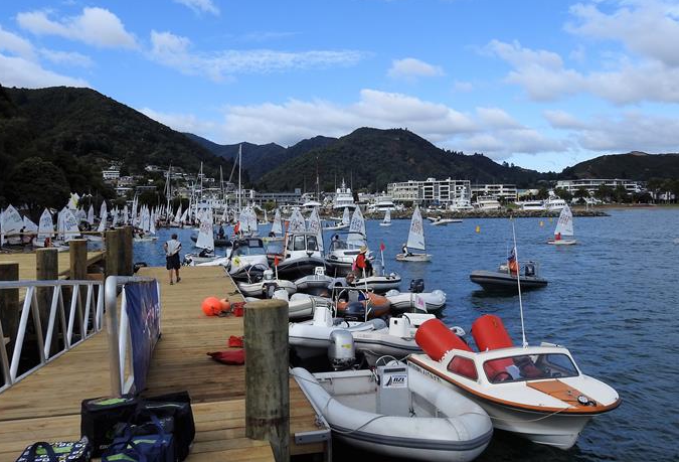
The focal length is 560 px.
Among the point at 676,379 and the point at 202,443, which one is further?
the point at 676,379

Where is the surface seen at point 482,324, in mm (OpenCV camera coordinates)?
(3197, 2097, 12471)

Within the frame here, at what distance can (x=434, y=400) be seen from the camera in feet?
31.4

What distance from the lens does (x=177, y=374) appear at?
8521 millimetres

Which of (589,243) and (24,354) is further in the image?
(589,243)

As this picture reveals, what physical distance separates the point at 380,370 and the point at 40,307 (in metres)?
6.99

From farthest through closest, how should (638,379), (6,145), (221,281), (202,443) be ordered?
1. (6,145)
2. (221,281)
3. (638,379)
4. (202,443)

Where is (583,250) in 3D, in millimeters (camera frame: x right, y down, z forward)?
(24513, 1934, 55919)

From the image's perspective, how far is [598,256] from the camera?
49.7 meters

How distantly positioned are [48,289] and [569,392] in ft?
33.1

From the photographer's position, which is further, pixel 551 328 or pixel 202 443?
pixel 551 328

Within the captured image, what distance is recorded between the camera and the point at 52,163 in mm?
71782

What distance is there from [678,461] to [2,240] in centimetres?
4329

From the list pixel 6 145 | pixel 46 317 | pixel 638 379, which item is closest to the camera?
pixel 46 317

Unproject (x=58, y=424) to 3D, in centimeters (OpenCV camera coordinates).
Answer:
(-263, 181, 524)

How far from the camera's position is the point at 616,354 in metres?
17.1

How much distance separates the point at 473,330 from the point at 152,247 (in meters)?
60.2

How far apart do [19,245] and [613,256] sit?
49.5m

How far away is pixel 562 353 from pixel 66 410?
8.31 meters

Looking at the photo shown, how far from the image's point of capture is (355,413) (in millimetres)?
8606

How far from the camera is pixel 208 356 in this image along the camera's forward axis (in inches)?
371

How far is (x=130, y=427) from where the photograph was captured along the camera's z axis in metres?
3.89

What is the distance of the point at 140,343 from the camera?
7.25 metres
